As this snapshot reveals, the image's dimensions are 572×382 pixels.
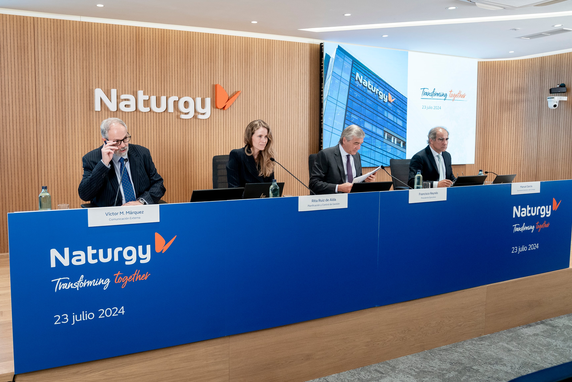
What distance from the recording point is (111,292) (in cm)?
195

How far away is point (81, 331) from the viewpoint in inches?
75.1

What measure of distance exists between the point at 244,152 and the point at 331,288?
1395 mm

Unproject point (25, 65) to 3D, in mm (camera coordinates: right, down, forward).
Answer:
(-2868, -1379, 4733)

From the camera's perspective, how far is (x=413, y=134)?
6.98m

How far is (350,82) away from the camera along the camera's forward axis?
6.31m

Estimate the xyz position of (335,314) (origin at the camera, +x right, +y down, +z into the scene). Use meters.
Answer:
(0.29, 0.74, 2.56)

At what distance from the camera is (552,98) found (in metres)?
6.90

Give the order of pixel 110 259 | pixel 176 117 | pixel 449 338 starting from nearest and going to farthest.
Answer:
pixel 110 259 → pixel 449 338 → pixel 176 117

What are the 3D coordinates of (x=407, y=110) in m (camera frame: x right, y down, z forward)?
(1.96, -1.30, 6.89)

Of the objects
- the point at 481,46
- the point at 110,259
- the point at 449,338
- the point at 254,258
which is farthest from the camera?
the point at 481,46

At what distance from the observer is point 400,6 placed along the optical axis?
15.3ft

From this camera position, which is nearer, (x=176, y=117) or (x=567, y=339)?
(x=567, y=339)

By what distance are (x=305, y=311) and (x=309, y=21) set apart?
3838 mm

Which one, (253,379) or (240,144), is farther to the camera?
(240,144)

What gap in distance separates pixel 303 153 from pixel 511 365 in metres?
4.12

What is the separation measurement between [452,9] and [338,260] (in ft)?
11.7

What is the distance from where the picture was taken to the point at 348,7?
4.65 m

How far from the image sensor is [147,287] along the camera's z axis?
2.03 metres

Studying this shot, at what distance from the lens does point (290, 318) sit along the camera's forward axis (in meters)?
2.41

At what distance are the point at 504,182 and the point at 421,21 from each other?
2.76 m

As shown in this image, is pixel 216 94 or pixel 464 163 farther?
pixel 464 163

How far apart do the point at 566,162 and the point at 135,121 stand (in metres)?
6.64
